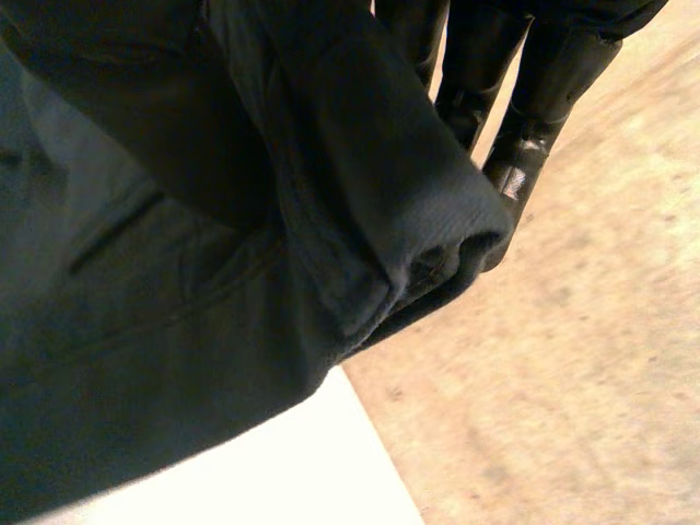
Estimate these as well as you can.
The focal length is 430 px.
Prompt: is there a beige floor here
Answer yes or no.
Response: Yes

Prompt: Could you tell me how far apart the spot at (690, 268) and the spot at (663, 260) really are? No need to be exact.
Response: 0.03 m

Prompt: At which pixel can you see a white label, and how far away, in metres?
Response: I can't find the white label in this picture.

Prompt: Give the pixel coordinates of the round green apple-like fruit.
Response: I'd need a view that shows the round green apple-like fruit, and this one doesn't.

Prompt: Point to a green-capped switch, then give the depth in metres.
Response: I don't see a green-capped switch.

